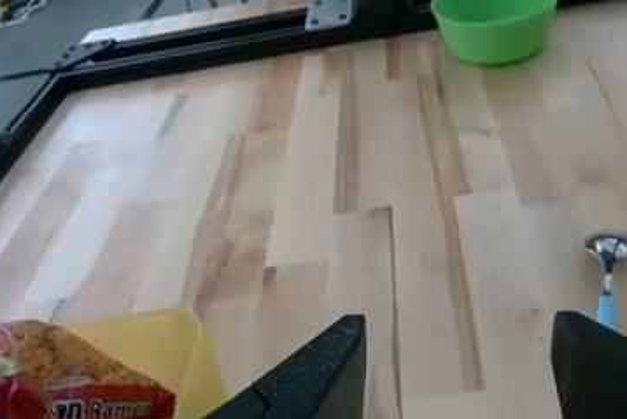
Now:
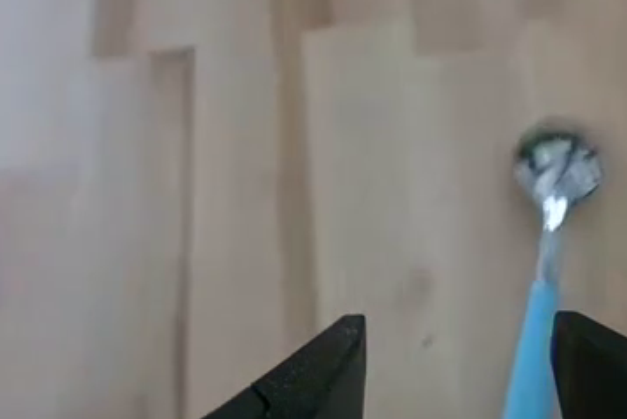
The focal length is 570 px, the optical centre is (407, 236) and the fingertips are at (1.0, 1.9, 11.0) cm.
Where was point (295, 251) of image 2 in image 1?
[459, 301]
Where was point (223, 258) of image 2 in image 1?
[417, 306]
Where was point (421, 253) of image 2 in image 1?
[533, 298]
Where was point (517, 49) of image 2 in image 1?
[579, 200]
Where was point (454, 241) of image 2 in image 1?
[552, 290]
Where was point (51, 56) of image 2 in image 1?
[311, 212]
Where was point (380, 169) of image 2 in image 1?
[505, 258]
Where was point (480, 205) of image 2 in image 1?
[565, 272]
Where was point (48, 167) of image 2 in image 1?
[312, 264]
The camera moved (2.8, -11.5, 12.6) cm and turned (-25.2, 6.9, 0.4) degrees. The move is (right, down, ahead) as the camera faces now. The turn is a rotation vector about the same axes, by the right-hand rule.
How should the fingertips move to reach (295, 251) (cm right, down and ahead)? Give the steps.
Match in image 1: (459, 301)
Lens distortion: small
Corrected for the turn = (459, 301) rotated by (25.2, -6.9, -0.4) degrees = (389, 43)
Parallax in y = 43 - 251 = -208 px
Pixels from centre = 43 - 236 = -193 px
Depth = (focal length * move down - pixels from centre * move ahead) / parallax = (570 * (-11.5) - (-193) * 12.6) / (-208) = (-6555 - (-2431.8)) / (-208) = -4123.2 / (-208) = 19.8 cm
Right of the camera = (x - centre x) * depth / focal length = (295 - 407) * 19.8 / 570 = -3.9 cm
Down from the camera = (y - centre y) * depth / focal length = (251 - 236) * 19.8 / 570 = 0.5 cm
Offset = (right, down, depth) - fingertips = (-3.9, 0.5, 19.8) - (1.0, 1.9, 11.0) = (-4.9, -1.4, 8.8) cm
Is that point where the fingertips would close? no
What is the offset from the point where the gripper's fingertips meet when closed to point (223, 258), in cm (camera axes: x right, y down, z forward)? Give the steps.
Match in image 1: (417, 306)
Lens distortion: small
Corrected for the turn = (417, 306) rotated by (25.2, -6.9, -0.4) degrees = (345, 48)
Parallax in y = 48 - 258 = -210 px
Pixels from centre = 48 - 236 = -188 px
Depth = (focal length * move down - pixels from centre * move ahead) / parallax = (570 * (-11.5) - (-188) * 12.6) / (-210) = (-6555 - (-2368.8)) / (-210) = -4186.2 / (-210) = 19.9 cm
Right of the camera = (x - centre x) * depth / focal length = (223 - 407) * 19.9 / 570 = -6.4 cm
Down from the camera = (y - centre y) * depth / focal length = (258 - 236) * 19.9 / 570 = 0.8 cm
Offset = (right, down, depth) - fingertips = (-6.4, 0.8, 19.9) - (1.0, 1.9, 11.0) = (-7.4, -1.1, 8.9) cm
Is that point where the fingertips would close? no
